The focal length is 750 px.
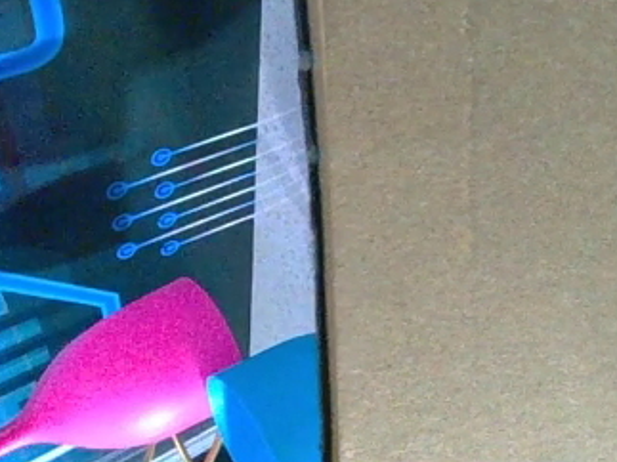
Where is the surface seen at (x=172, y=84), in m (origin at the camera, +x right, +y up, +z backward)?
(-0.098, 0.106, -0.545)

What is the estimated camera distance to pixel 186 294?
1.415 ft

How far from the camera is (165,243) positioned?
66.1 centimetres

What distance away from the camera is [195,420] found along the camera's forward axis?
0.43 metres

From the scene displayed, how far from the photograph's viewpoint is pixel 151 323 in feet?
1.37

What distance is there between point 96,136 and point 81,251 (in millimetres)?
115

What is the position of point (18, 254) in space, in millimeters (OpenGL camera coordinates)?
(-221, -18, -573)

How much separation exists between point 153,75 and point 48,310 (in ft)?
0.77

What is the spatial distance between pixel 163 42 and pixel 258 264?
289 millimetres

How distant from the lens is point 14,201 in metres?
0.54

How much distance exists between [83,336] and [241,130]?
25.2 centimetres

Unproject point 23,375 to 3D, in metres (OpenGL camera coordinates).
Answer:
(-0.255, -0.130, -0.675)

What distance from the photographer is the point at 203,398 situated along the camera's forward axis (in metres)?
0.42

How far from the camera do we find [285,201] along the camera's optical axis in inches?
25.02

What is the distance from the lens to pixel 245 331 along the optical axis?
84.3 cm

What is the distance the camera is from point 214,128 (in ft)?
1.97
